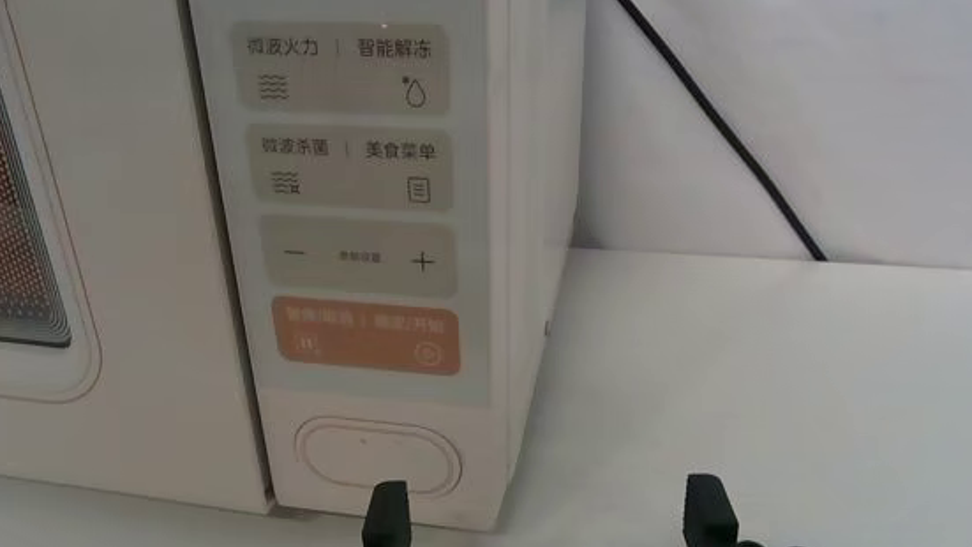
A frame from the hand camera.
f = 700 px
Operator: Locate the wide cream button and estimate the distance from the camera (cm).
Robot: (383, 459), 23.1 cm
